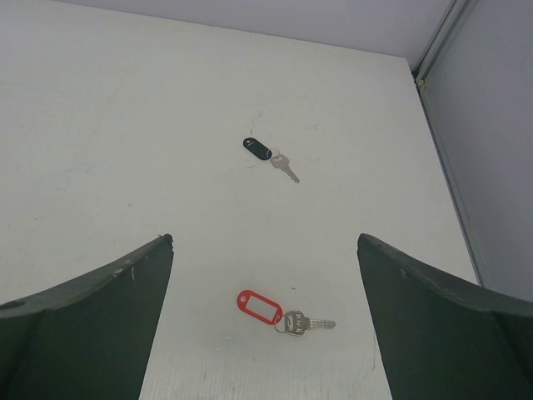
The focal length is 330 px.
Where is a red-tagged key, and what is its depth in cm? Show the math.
Position in the image: (252, 303)
Opposite edges: (238, 296), (281, 318)
Span in pixels = √((281 - 238)² + (318 - 296)²) = 48 px
Real span ≈ 4.8 cm
Depth = focal length × real span / span in pixels = 330 × 4.8 / 48 = 33.0 cm
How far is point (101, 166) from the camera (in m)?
0.41
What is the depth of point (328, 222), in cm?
40.0
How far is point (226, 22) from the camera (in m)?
0.63
